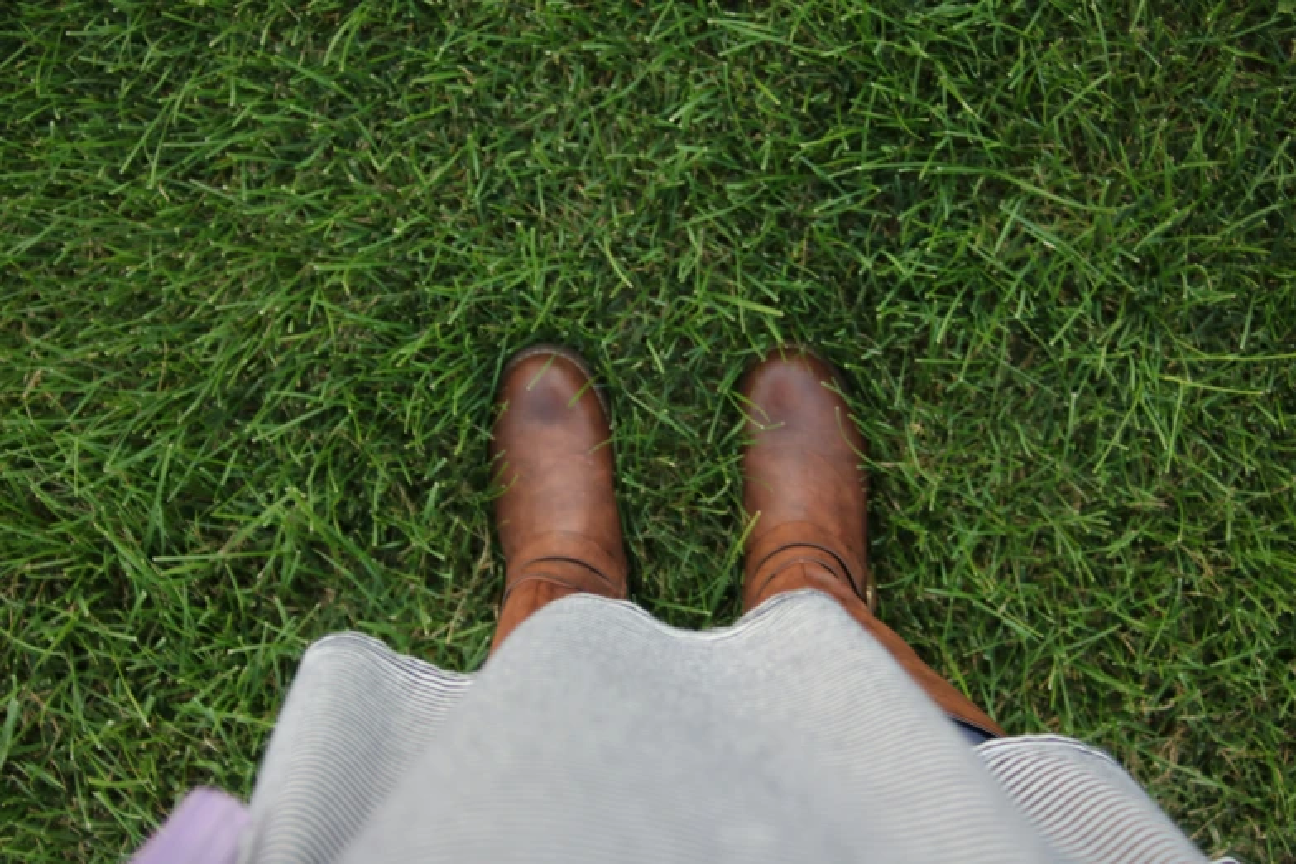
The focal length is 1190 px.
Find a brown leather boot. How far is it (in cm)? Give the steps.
Location: (816, 507)
Opposite edges: (757, 368), (988, 732)
Size in pixels = sqrt((988 - 757)^2 + (732 - 368)^2) = 431 px
True size: about 30.9 cm
Distance = focal length * true size / size in pixels = 1190 * 30.9 / 431 = 85.3 cm
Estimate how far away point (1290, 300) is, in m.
0.834
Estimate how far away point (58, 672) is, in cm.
84.0
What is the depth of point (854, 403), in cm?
85.5
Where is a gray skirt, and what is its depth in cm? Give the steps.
Location: (672, 757)
Opposite edges: (275, 737), (1142, 790)
Size in pixels = sqrt((1142 - 275)^2 + (790 - 737)^2) = 869 px
True size: about 40.6 cm
Distance = focal length * true size / size in pixels = 1190 * 40.6 / 869 = 55.6 cm
